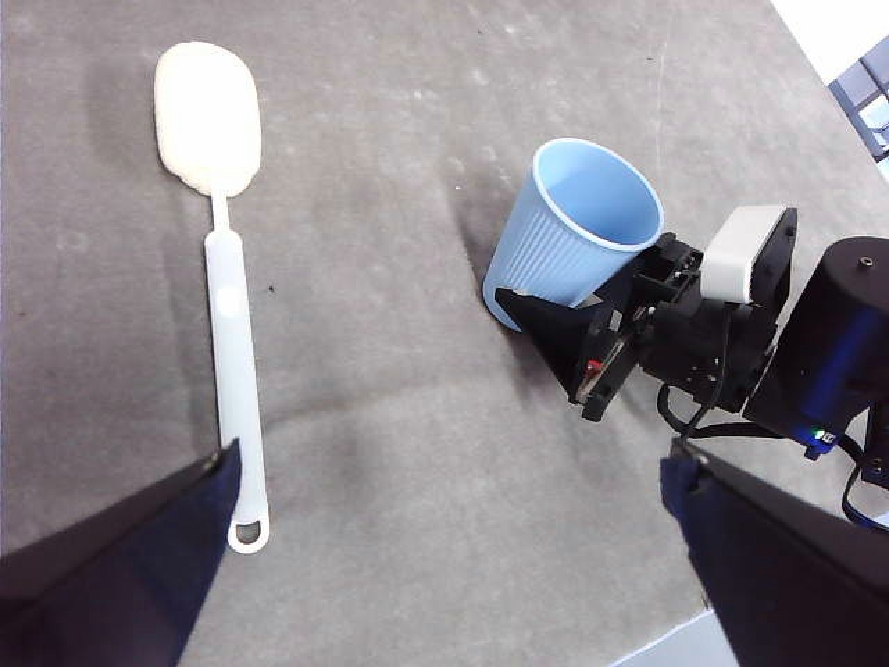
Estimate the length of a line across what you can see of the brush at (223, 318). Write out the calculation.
Physical span ≈ 27.3 cm
Edges: (201, 42), (243, 553)
Span in the image = √((243 − 201)² + (553 − 42)²) = 513 px
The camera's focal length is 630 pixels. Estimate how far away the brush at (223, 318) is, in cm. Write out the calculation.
Distance from the camera = focal length × physical span / span in the image = 630 × 27.3 / 513 = 33.5 cm
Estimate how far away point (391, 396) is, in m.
0.36
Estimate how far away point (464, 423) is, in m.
0.38
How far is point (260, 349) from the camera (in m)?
0.34
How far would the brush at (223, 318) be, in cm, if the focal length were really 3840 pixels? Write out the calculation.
Distance from the camera = focal length × physical span / span in the image = 3840 × 27.3 / 513 = 204.4 cm
